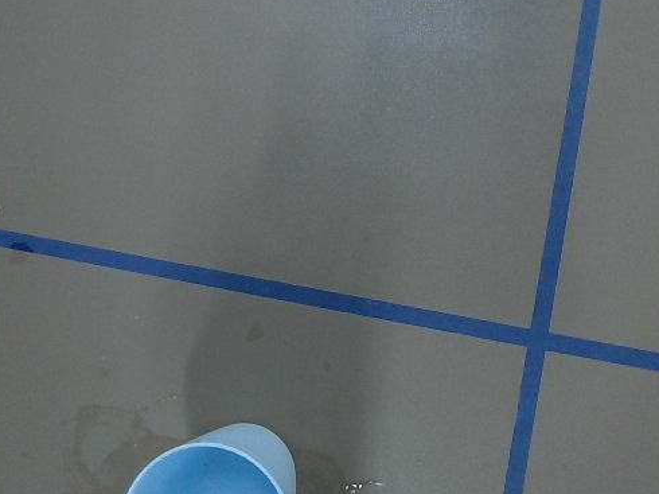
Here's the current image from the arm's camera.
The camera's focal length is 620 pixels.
[request] What's the distance to point (x=640, y=408) from the camera position in centimetres?
[reply] 33.8 cm
[request] please estimate depth for point (x=601, y=409)
Report lengths in centimetres.
[reply] 34.0 cm
[request] Find the depth of point (x=490, y=405). Report lengths in centimetres.
[reply] 34.4 cm
[request] For this image, determine the depth of point (x=53, y=372). Report lengths in centimetres.
[reply] 36.4 cm
[request] distance camera point (x=98, y=283)
Report lengths in centimetres.
[reply] 36.4 cm
[request] Guess how far point (x=218, y=370) is from the lens. Report lengths in centimetres.
[reply] 35.7 cm
[request] Where along the depth axis is point (x=640, y=187), counting from the camera in centimetres?
[reply] 34.3 cm
